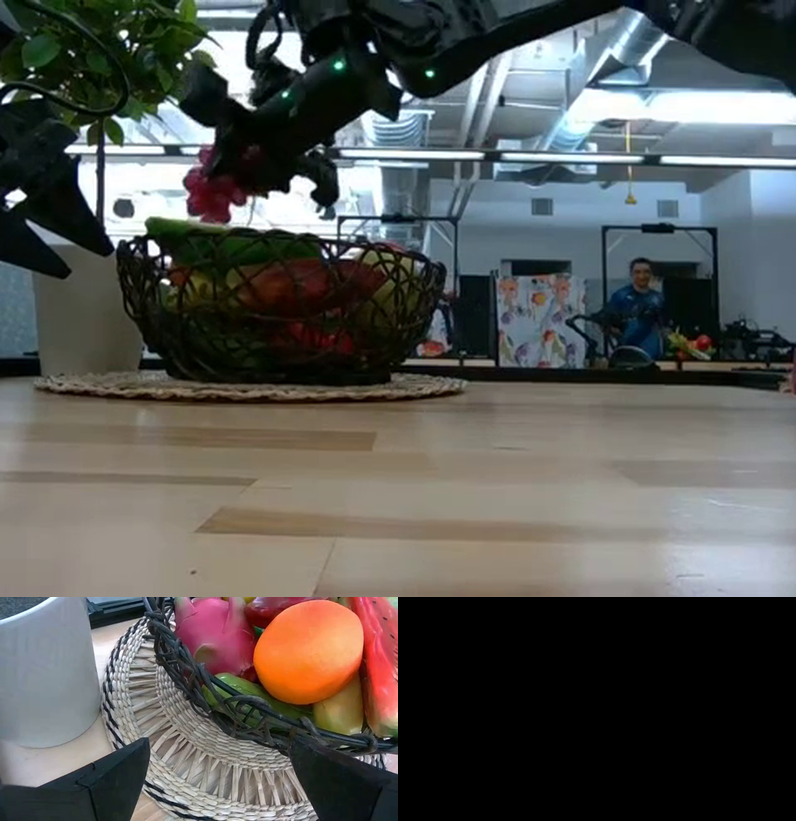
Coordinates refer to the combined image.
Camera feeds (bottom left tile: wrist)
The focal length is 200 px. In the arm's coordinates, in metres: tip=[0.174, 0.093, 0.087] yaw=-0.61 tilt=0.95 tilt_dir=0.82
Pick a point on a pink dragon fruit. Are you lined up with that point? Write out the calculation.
Pink dragon fruit: at (208, 628)
Where the gripper would land if lowered vertically: (192, 788)
Error right in the picture: about -0.002 m
Error up in the picture: about 0.113 m
Picture right, in the arm's axes = (cos(yaw), sin(yaw)) = (cos(-0.61), sin(-0.61)) = (0.820, -0.573)
Picture up, in the arm's axes = (-sin(yaw), cos(yaw)) = (0.573, 0.820)
Move = error right * picture right + error up * picture up = -0.002 * (0.820, -0.573) + 0.113 * (0.573, 0.820) = (0.063, 0.094) m
New position = tip + move = (0.174, 0.093) + (0.063, 0.094) = (0.237, 0.187) m
Distance to move = sqrt(0.063^2 + 0.094^2) = 0.113 m
Lined up (within 0.02 m)? 0.113 >= 0.02, so no
